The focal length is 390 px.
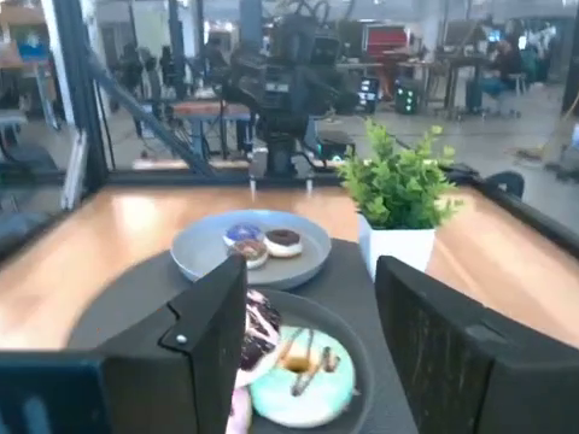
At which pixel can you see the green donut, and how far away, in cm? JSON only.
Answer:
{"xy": [299, 374], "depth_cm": 26.6}

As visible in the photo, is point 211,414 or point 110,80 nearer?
point 211,414

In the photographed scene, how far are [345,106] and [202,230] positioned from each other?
261mm

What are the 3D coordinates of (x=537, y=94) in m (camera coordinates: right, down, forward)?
(2.239, -1.109, 3.627)

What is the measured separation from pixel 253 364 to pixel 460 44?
396.1cm

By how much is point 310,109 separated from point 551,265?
0.360 m

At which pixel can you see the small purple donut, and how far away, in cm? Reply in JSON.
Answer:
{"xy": [244, 235], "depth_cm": 49.2}

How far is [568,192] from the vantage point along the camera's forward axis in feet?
10.247

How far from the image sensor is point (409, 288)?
0.278 feet

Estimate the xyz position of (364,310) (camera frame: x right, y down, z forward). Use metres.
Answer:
(0.073, 0.091, 0.387)

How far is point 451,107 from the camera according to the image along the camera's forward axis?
368.7cm

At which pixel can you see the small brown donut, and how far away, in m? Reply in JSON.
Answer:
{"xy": [282, 241], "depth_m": 0.475}

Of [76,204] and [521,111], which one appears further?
[521,111]

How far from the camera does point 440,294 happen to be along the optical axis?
8.2cm

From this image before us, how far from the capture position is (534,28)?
11.336 ft

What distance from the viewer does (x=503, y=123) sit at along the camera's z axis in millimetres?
3711

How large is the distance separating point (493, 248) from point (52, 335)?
51.3 cm

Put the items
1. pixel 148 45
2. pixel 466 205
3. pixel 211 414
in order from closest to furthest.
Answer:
pixel 211 414 → pixel 466 205 → pixel 148 45

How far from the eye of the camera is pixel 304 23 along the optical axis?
0.577 metres

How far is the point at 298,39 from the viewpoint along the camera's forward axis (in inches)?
22.92
